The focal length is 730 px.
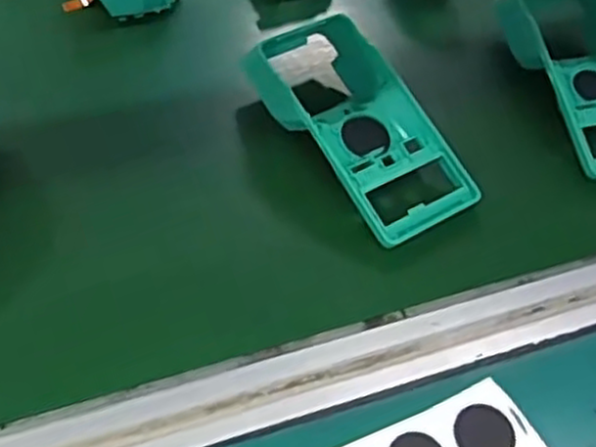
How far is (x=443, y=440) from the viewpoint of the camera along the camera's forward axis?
374mm

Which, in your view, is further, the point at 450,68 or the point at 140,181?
the point at 450,68

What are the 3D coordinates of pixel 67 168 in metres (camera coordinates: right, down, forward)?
(-0.158, -0.038, 0.495)

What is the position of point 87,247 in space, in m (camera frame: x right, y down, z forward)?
(-0.133, 0.015, 0.463)

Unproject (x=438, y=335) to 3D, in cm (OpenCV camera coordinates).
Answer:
(7.9, 6.2, 42.5)

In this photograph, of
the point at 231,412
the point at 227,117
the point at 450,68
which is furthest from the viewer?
the point at 450,68

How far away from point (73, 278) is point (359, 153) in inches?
7.99

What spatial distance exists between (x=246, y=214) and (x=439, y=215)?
0.125m

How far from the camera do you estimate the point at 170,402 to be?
391 mm

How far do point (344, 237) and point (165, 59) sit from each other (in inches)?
8.98

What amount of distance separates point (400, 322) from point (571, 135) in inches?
8.01

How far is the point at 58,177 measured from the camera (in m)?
0.490

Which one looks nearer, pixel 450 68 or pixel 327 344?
pixel 327 344

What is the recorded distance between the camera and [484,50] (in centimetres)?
61.5

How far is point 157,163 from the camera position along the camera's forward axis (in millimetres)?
503

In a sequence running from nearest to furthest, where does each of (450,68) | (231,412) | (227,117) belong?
1. (231,412)
2. (227,117)
3. (450,68)

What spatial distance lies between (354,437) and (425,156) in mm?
208

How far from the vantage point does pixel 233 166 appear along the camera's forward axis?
50.2 cm

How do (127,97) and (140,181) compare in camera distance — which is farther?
(127,97)

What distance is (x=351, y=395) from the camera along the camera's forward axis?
15.35 inches

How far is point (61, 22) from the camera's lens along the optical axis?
0.594 metres

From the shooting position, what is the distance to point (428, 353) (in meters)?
0.415

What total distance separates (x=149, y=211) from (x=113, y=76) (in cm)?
14.4
